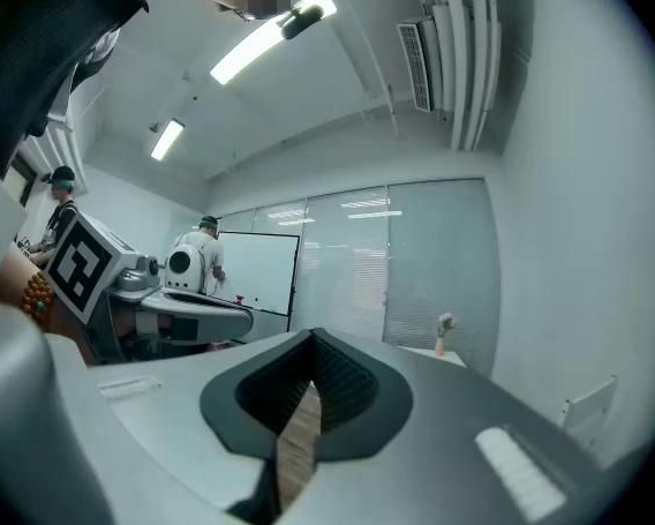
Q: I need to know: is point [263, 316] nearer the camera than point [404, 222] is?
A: No
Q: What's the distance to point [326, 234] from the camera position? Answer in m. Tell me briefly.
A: Judging by eye, point [326, 234] is 2.12 meters from the camera.
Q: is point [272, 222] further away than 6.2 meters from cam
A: No
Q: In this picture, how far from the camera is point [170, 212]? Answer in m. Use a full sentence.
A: Relative to the camera, point [170, 212] sits at a depth of 2.91 meters.
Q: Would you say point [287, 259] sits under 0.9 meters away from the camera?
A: No
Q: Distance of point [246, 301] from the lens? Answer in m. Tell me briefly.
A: The camera is separated from point [246, 301] by 1.88 meters.
